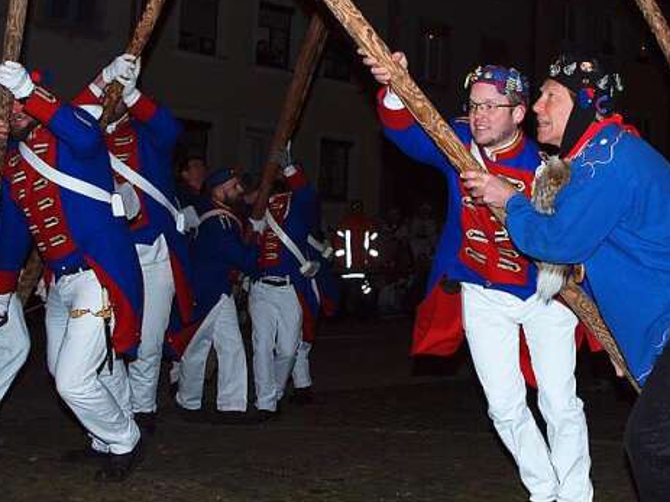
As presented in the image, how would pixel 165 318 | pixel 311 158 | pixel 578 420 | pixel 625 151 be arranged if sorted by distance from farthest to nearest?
pixel 311 158 > pixel 165 318 > pixel 578 420 > pixel 625 151

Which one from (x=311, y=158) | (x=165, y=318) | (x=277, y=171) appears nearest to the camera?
(x=165, y=318)

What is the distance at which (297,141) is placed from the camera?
29.8 metres

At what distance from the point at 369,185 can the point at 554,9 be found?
10.6 m

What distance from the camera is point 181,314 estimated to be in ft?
29.7

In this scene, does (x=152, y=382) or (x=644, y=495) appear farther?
(x=152, y=382)

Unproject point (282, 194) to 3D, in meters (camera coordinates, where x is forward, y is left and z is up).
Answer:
(10.26, 0.40, 0.44)

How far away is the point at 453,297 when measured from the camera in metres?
6.41

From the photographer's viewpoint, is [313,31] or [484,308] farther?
[313,31]

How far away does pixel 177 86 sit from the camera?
2769 centimetres

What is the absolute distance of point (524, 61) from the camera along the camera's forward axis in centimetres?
3732

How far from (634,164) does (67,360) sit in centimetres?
324

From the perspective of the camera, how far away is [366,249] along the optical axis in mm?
20980

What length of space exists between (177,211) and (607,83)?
3975 mm

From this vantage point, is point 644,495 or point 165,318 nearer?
point 644,495

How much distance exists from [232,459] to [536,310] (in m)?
2.44

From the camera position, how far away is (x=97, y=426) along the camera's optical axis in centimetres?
691

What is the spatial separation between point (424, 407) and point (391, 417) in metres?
0.74

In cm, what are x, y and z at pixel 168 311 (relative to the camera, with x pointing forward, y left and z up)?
(835, 104, -37)

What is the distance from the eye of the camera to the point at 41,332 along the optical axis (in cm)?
1716

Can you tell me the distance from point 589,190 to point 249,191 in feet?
18.7

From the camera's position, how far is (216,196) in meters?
9.79

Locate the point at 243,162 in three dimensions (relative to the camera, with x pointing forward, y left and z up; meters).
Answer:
(29.20, 2.02, 1.97)
